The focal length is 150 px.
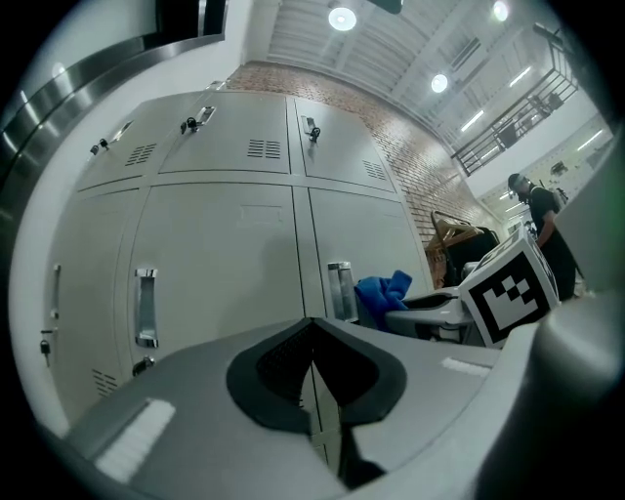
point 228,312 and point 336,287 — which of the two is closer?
point 228,312

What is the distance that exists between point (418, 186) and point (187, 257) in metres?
2.05

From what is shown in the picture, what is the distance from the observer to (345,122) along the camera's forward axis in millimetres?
430

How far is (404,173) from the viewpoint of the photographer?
4.667ft

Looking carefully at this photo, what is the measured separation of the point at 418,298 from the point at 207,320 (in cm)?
28.9

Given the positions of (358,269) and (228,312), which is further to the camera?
(358,269)

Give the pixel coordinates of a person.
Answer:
(535, 210)

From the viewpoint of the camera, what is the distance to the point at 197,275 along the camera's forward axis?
164 millimetres

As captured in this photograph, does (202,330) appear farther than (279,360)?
Yes

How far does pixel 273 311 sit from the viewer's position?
18.2 cm

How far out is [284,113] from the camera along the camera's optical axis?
1.123ft

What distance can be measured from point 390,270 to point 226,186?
334mm

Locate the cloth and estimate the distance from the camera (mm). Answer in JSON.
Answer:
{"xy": [385, 291], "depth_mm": 198}

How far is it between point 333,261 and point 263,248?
0.11 m

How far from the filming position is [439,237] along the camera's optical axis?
75.9 cm

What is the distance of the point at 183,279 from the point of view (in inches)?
6.14

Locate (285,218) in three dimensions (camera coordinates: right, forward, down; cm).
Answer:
(-4.3, 23.2, -4.8)

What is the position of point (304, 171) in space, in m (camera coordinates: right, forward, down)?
(-0.017, 0.279, -0.156)

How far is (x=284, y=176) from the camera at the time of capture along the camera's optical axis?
260mm
